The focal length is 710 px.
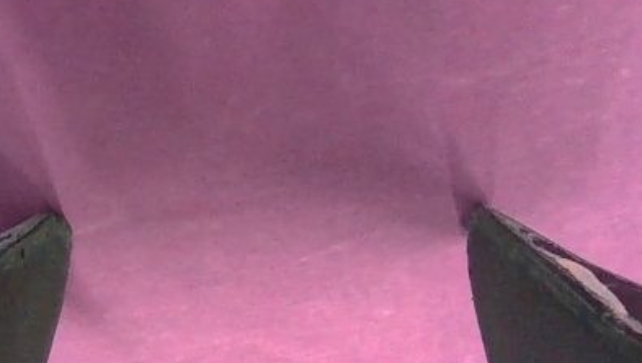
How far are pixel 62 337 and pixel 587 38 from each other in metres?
0.134

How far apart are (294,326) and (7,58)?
90 mm

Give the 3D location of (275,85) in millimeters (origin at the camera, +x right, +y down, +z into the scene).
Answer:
(-8, -17, 127)

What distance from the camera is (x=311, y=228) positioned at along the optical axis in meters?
0.151

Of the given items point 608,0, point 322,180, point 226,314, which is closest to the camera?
point 608,0

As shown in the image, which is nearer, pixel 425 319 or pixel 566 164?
pixel 566 164

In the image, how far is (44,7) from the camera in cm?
11.4

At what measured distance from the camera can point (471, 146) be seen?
0.457ft

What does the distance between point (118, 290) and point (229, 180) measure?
4.2 centimetres

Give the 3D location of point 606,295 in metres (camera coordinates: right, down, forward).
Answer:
(0.038, 0.015, 0.099)

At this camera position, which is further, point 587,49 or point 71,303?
point 71,303

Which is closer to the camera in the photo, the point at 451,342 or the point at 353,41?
the point at 353,41

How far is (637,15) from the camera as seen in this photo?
0.406 feet

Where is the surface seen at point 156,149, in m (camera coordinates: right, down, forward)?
(-0.032, -0.006, 0.135)

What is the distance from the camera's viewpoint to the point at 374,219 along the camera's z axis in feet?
0.492

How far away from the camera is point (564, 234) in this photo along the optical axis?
15.7 centimetres

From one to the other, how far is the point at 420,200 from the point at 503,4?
0.147 feet

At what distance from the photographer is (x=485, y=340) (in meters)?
0.139

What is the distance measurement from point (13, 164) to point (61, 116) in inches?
0.63

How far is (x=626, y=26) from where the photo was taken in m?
0.125

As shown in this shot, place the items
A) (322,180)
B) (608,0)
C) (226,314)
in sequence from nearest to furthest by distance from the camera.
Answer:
(608,0)
(322,180)
(226,314)

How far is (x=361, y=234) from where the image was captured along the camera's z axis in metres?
0.153

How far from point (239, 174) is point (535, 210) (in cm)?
6.2
